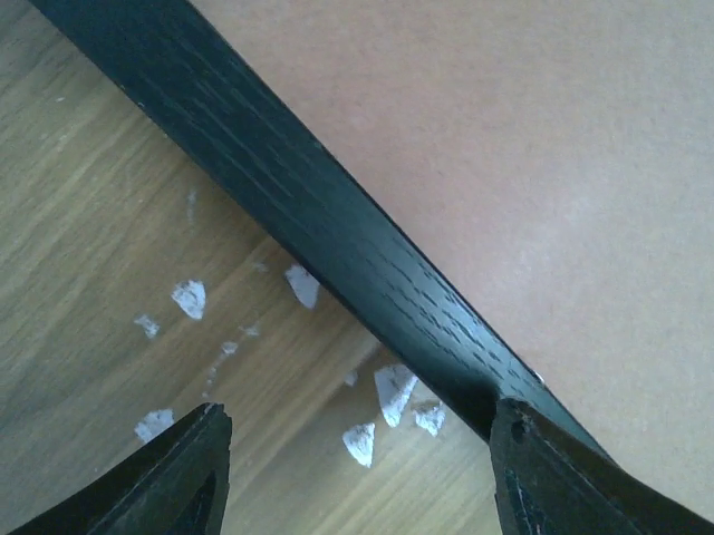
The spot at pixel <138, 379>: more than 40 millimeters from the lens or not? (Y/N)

Y

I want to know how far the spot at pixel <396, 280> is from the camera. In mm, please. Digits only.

88

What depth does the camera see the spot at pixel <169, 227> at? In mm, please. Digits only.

101

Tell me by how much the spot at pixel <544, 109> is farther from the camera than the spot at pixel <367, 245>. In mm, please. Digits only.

28

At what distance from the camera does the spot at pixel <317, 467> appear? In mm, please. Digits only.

117

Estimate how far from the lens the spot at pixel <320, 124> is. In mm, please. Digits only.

102

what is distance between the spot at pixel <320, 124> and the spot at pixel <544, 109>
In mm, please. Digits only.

59

